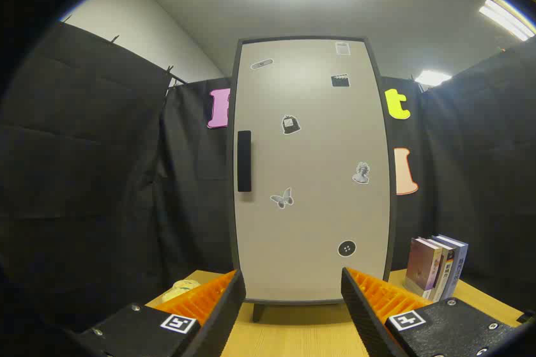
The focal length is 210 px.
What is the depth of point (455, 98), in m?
0.838
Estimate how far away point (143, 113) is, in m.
0.964
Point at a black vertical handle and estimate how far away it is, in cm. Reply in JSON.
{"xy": [244, 161], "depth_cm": 41.5}
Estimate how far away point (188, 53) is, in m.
1.712
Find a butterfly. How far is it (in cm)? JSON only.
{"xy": [282, 198], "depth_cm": 42.1}
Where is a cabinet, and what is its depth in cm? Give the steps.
Pixel: (310, 169)
Edge pixels: (233, 180), (395, 171)
Size in the image = √((395 − 233)² + (180 − 171)²) = 162 px
Real size ≈ 34.0 cm
Distance from the camera = focal length × real size / size in the image = 210 × 34.0 / 162 = 44.1 cm
